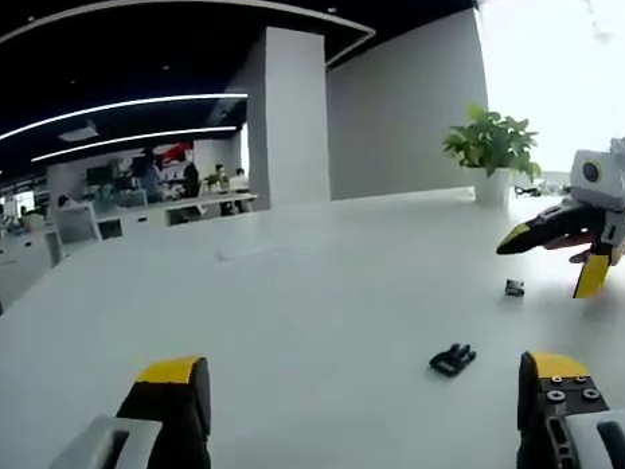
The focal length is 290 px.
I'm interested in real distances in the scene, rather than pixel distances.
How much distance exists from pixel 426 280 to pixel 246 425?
23.8 cm

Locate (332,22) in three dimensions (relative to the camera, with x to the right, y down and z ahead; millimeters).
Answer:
(131, -2374, 2547)

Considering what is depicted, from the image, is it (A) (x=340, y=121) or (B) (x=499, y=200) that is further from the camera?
(A) (x=340, y=121)

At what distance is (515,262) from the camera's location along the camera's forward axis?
0.298 m

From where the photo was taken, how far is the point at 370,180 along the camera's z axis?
344.0 cm

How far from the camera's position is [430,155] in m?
2.618

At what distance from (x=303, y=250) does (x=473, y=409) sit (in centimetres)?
36.5

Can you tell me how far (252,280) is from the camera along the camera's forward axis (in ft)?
1.112

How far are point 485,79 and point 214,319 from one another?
8.967ft

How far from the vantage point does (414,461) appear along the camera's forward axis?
90 mm

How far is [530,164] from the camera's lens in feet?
2.465

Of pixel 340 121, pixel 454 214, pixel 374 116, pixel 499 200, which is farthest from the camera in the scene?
pixel 340 121

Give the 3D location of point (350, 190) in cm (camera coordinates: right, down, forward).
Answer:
(50.4, -59.9, 380.3)

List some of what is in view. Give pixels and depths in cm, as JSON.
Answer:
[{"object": "white table", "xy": [289, 320], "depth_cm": 23.8}, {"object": "potted plant", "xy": [493, 152], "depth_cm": 78.3}]

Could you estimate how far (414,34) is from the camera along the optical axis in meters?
2.407

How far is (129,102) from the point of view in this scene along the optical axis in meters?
3.724

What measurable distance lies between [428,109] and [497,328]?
2.894 metres

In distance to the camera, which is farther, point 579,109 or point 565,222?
point 579,109
